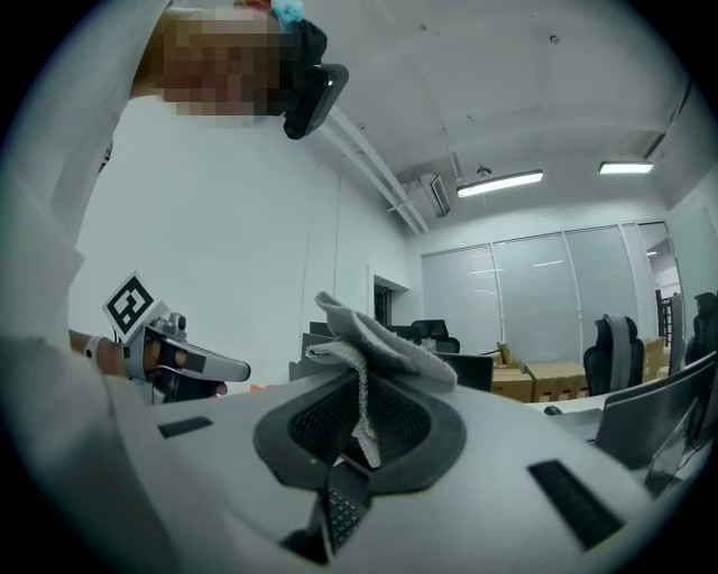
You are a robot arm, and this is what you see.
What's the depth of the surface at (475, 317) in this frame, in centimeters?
228.3 cm.
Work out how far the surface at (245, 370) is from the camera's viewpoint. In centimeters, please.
17.3 cm.
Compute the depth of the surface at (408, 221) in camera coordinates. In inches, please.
104.1 in.
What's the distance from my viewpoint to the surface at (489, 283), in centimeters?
222.9 cm.
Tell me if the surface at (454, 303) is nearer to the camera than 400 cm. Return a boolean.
True
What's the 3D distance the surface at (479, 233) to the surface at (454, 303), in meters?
1.220 m.
